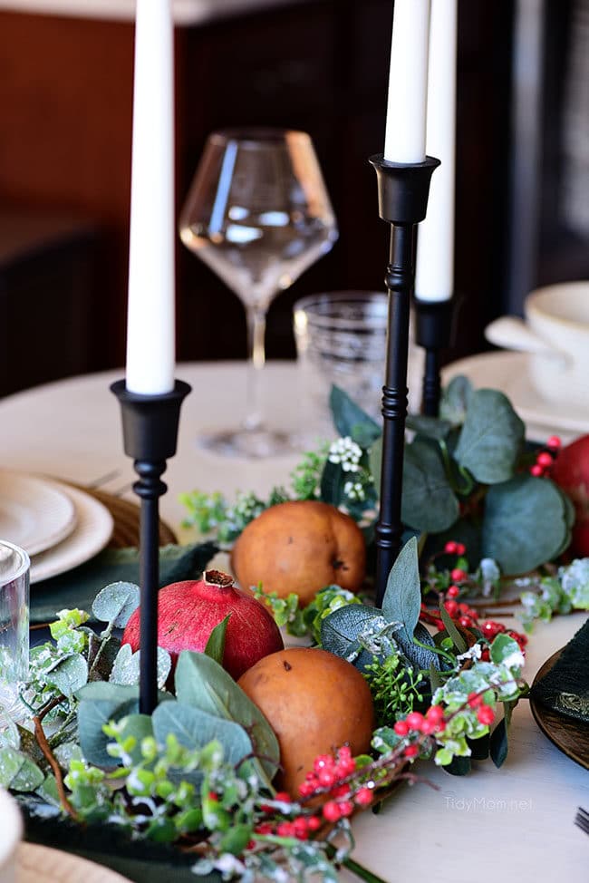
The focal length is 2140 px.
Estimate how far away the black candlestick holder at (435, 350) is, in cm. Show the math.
Edges: (435, 301), (435, 417)
True size: about 7.2 cm
Apparent size = 417 - 301 = 116 px
Depth = focal length * true size / apparent size = 2140 * 7.2 / 116 = 132.8 cm
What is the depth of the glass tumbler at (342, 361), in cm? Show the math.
Edges: (376, 292), (376, 420)
True size: about 9.8 cm
Apparent size = 420 - 292 = 128 px
Depth = focal length * true size / apparent size = 2140 * 9.8 / 128 = 163.8 cm
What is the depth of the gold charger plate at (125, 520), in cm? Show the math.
Edges: (73, 484), (169, 545)
True size: about 7.4 cm
Apparent size = sqrt((169 - 73)^2 + (545 - 484)^2) = 114 px
Depth = focal length * true size / apparent size = 2140 * 7.4 / 114 = 138.9 cm
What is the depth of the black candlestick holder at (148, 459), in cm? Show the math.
Edges: (150, 394), (150, 713)
True size: about 14.6 cm
Apparent size = 713 - 394 = 319 px
Depth = focal length * true size / apparent size = 2140 * 14.6 / 319 = 97.9 cm
